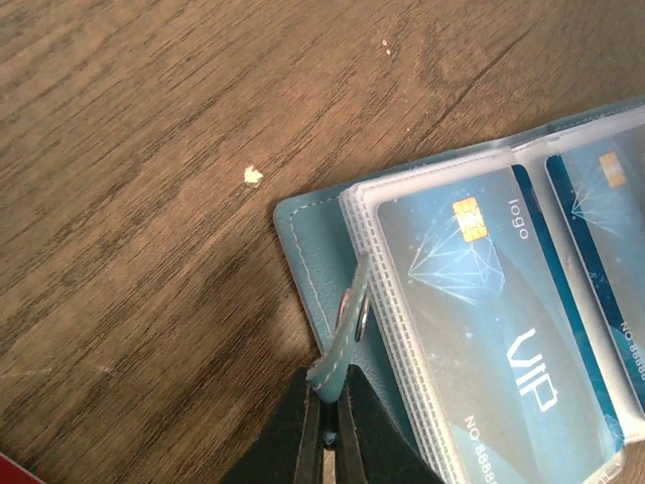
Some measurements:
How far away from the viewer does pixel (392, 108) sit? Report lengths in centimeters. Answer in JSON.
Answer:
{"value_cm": 12.2}
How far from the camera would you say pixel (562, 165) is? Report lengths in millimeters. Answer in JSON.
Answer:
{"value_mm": 121}
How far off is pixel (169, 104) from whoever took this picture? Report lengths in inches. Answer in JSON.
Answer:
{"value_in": 4.0}
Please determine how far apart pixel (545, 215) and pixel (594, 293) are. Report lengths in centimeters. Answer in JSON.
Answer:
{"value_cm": 2.8}
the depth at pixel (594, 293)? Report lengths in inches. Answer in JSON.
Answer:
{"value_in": 4.6}
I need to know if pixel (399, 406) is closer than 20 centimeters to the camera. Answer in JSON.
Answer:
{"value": true}
